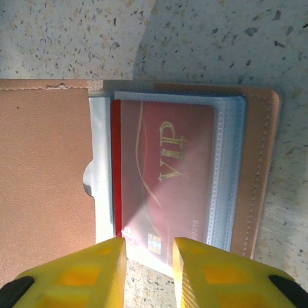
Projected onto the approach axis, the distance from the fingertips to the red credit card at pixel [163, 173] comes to 1.4 inches.
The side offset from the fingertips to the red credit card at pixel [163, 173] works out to 0.3 inches right.
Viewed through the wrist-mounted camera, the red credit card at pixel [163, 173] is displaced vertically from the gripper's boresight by 0.5 inches up.
